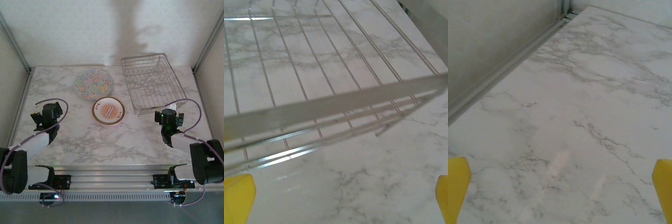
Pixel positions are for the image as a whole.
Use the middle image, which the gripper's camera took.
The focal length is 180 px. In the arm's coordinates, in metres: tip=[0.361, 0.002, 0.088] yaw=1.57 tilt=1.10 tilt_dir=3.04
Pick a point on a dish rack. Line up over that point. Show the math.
Dish rack: at (335, 100)
Going straight down, the gripper lands at: (328, 211)
Offset right in the image ≈ -0.011 m (measured in the arm's xy plane; from this camera angle, the point appears right of the landing spot)
Offset up in the image ≈ 0.024 m
Image right, in the arm's axes = (cos(yaw), sin(yaw)) = (cos(1.57), sin(1.57)) = (0.001, 1.000)
Image up, in the arm's axes = (-sin(yaw), cos(yaw)) = (-1.000, 0.001)
Move = offset right · image right + offset up · image up = -0.011 · (0.001, 1.000) + 0.024 · (-1.000, 0.001) = (-0.024, -0.011) m
Target = tip + move = (0.361, 0.002) + (-0.024, -0.011) = (0.337, -0.009) m
Length of the move = √((-0.024)² + (-0.011)²) = 0.026 m
Lined up before the move (within 0.02 m)? 0.026 ≥ 0.02, so no
